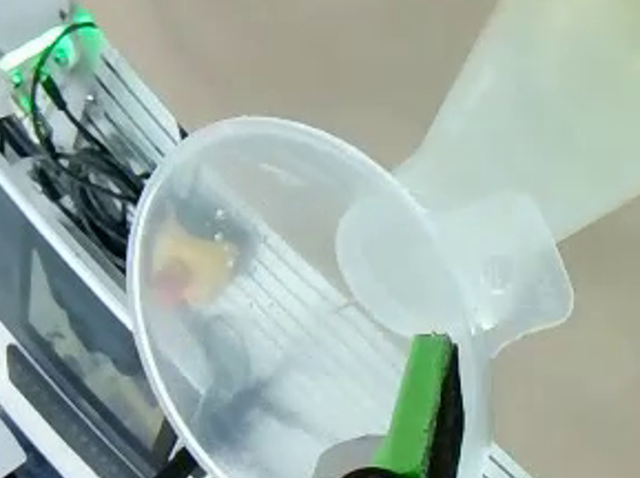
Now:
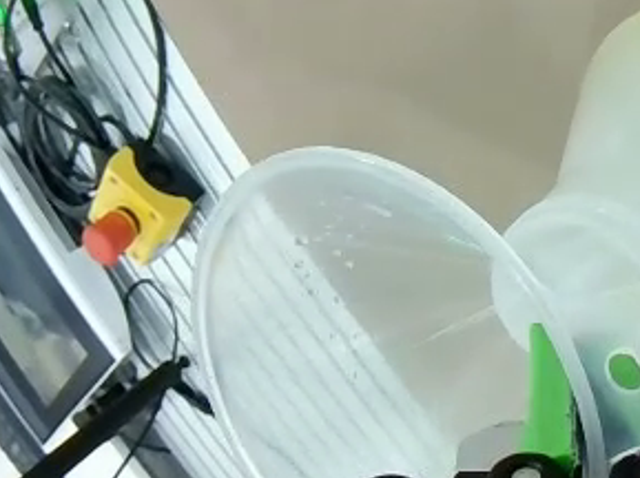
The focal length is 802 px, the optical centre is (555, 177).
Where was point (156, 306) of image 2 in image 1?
[228, 339]
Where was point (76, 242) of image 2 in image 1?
hidden
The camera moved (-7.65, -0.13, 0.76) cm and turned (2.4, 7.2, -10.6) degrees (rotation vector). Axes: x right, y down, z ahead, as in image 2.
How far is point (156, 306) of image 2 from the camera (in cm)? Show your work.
Same point in image 1: (228, 339)
Lens distortion: too large to triangulate
Depth ≈ 74.0 cm
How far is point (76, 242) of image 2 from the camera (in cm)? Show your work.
Same point in image 1: hidden, so can't triangulate
Depth ≈ 72.8 cm
